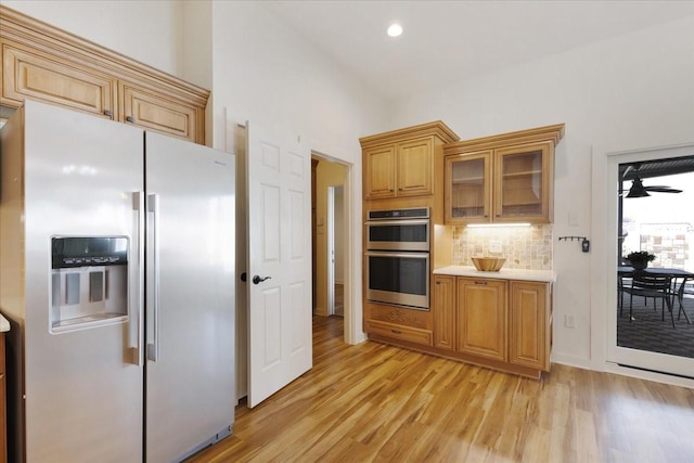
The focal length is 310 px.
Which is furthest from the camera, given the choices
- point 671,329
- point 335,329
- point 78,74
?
point 335,329

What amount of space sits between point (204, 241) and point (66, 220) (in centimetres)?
62

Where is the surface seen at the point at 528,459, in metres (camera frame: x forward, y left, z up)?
(1.76, -1.02, -1.28)

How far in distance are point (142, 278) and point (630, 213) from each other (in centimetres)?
394

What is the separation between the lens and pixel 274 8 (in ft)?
8.46

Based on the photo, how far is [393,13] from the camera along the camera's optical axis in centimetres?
261

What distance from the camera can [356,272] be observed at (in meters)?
3.65

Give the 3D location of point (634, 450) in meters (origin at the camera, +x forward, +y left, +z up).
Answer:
(1.83, -1.68, -1.28)

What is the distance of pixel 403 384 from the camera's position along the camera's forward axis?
8.69 ft

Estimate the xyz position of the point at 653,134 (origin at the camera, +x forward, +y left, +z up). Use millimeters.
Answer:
(2715, -2657, 837)

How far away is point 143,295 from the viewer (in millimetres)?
1555

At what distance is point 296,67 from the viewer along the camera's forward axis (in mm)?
2895

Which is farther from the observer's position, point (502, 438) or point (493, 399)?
point (493, 399)

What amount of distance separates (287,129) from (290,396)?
2.18 meters

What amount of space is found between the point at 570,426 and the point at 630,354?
1377 millimetres

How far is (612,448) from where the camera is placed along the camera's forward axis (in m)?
1.85

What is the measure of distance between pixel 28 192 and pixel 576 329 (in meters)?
4.07

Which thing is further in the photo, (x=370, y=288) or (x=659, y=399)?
(x=370, y=288)

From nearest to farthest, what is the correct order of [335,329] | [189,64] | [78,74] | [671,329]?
1. [78,74]
2. [189,64]
3. [671,329]
4. [335,329]

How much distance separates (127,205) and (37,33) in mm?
943

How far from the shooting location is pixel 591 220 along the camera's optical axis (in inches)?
116

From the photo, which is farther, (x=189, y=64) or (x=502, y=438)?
(x=189, y=64)

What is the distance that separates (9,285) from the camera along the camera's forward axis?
54.4 inches
